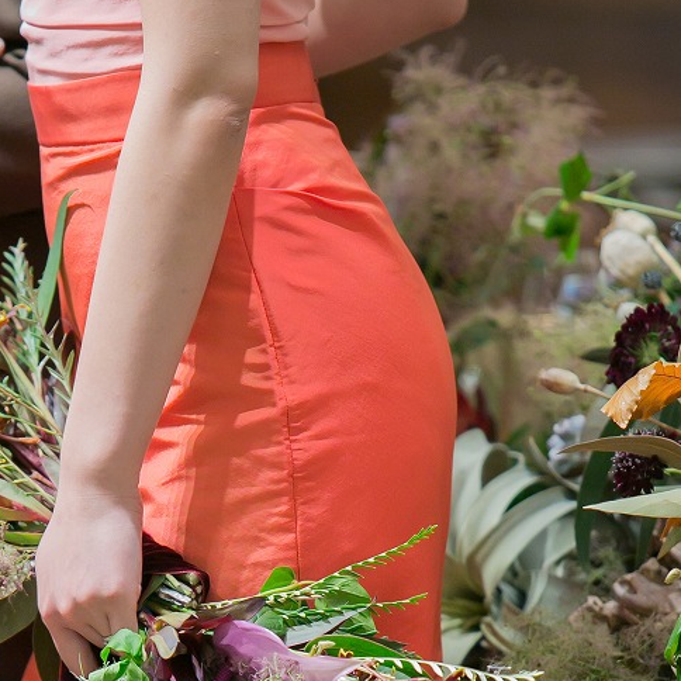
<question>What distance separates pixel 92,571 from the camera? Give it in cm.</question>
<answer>177.7 cm</answer>
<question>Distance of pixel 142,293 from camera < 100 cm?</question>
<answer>no</answer>
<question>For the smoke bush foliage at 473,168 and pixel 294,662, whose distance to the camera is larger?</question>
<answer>the smoke bush foliage at 473,168</answer>
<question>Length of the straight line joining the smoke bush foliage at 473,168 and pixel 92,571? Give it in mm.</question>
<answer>852 mm</answer>
